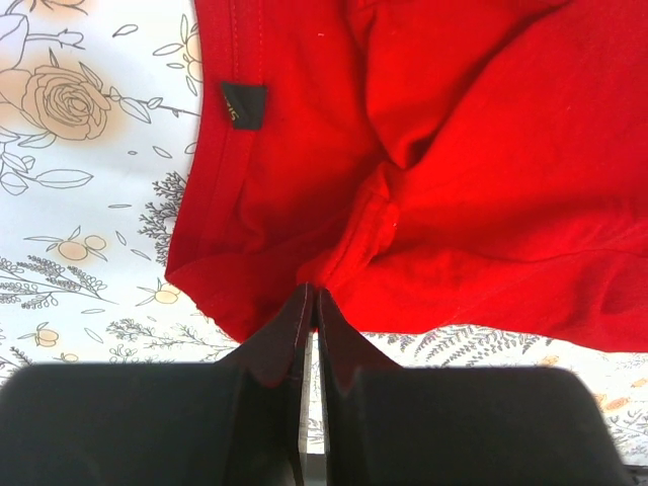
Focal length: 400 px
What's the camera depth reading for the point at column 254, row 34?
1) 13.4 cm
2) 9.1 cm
1
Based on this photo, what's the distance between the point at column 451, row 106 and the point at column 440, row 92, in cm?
0.7 cm
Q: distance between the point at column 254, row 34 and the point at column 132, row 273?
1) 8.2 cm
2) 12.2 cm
2
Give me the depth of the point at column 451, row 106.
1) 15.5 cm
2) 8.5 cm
1
